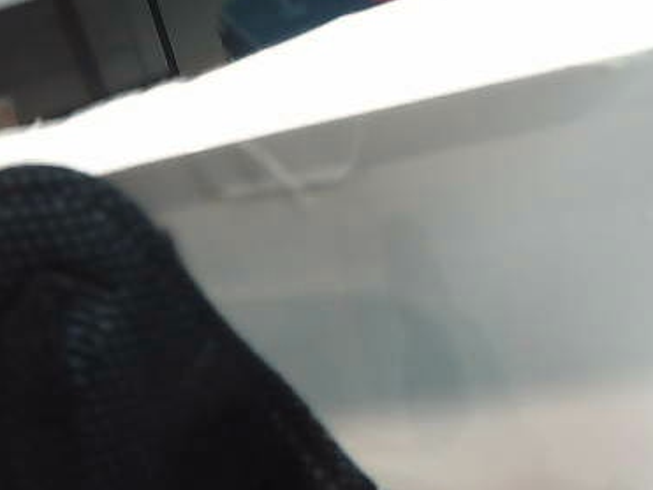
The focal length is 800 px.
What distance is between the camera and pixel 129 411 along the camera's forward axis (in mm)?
85

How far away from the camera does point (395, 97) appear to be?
0.10 meters

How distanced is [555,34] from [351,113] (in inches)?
1.03

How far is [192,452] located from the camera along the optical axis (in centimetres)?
9.2

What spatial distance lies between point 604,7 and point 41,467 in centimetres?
8.2

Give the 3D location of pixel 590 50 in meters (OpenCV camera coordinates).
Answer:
(0.031, -0.023, 0.098)

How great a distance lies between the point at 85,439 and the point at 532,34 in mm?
70

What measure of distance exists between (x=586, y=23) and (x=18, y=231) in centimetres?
6.9

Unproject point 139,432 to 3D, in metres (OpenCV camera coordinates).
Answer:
(-0.020, 0.020, 0.086)

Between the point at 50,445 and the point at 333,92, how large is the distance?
5.6 centimetres

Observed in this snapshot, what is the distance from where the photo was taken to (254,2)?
34.16 inches

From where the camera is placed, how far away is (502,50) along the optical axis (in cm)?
10.0

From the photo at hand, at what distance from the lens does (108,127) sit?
113 mm

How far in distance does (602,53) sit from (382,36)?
0.089 ft

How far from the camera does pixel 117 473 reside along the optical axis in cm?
8.4

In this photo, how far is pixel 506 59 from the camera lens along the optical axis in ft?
0.33

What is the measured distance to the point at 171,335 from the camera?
0.09 metres

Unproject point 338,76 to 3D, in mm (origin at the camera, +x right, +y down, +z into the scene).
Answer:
(2, -22, 105)
